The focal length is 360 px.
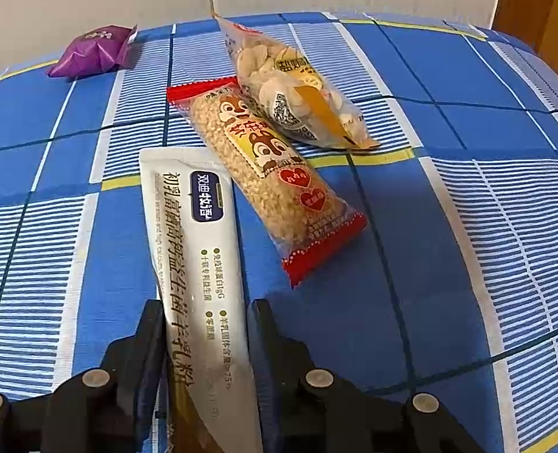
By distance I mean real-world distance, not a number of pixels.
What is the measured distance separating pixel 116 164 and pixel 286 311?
12.1 centimetres

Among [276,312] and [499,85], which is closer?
[276,312]

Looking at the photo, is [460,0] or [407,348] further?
[460,0]

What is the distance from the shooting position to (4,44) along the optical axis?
10.44 inches

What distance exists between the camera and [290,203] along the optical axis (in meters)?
0.136

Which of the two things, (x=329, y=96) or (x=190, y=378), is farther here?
(x=329, y=96)

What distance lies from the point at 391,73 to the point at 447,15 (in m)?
0.236

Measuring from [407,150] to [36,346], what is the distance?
0.212 meters

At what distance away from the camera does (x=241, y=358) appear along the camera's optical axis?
0.114m

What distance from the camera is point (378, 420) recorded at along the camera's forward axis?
0.073 metres

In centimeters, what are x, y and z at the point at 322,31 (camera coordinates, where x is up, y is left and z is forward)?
(16.1, -4.3, 26.7)

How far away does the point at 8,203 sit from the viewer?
16.2cm

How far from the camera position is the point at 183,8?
12.01 inches

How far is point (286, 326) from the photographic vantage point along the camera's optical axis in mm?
135

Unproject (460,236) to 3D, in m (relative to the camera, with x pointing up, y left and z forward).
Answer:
(-0.005, -0.091, 0.161)

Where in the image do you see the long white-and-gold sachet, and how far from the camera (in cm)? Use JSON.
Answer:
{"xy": [201, 275], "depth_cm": 12.6}

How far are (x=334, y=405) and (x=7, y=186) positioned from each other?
211 mm

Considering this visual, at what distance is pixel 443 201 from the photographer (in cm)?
17.3
